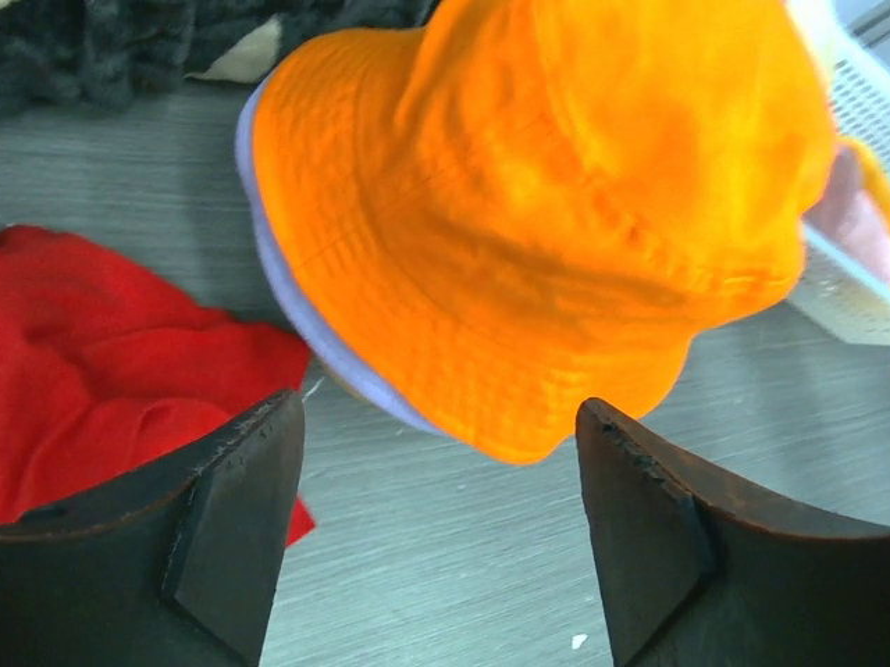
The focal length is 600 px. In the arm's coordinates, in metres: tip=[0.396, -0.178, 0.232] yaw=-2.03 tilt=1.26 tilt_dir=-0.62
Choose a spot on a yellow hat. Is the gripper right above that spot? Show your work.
Yellow hat: pixel (543, 166)
Spot straight below the gripper: (266, 488)
Error right in the image ≈ 0.029 m
Error up in the image ≈ 0.075 m
Image right, in the arm's axes = (cos(yaw), sin(yaw)) = (cos(-2.03), sin(-2.03)) = (-0.443, -0.896)
Image up, in the arm's axes = (-sin(yaw), cos(yaw)) = (0.896, -0.443)
Move = error right * image right + error up * image up = 0.029 * (-0.443, -0.896) + 0.075 * (0.896, -0.443) = (0.054, -0.059) m
New position = tip + move = (0.396, -0.178) + (0.054, -0.059) = (0.450, -0.237) m
Length of the move = sqrt(0.054^2 + (-0.059)^2) = 0.080 m
Lined up (within 0.02 m)? 0.080 >= 0.02, so no
